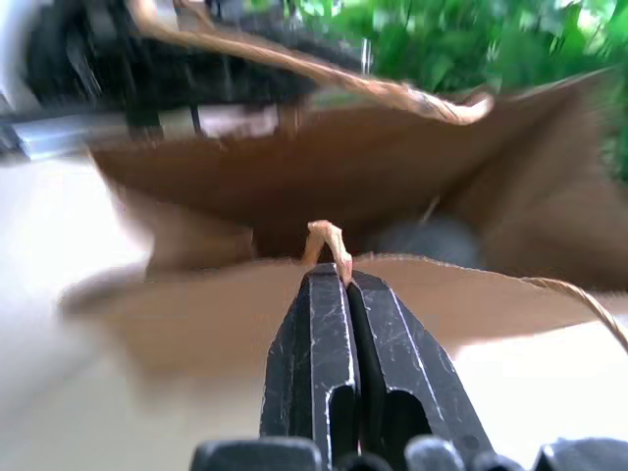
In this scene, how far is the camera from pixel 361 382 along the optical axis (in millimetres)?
62

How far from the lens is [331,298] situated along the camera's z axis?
74 mm

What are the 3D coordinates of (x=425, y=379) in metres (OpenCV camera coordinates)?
(0.018, 0.022, 0.059)

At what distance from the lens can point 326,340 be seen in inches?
2.52

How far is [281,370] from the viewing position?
0.06m

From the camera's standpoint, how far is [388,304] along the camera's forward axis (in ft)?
0.24

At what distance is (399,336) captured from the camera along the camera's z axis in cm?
6.6

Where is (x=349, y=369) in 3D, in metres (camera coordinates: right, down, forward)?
(0.006, 0.021, 0.059)

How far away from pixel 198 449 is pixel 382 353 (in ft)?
0.10

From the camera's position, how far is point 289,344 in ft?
0.22

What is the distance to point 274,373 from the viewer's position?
2.49 inches

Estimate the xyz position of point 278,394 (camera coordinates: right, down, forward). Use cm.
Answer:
(-0.5, 2.5, 6.0)

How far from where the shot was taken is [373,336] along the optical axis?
0.07m
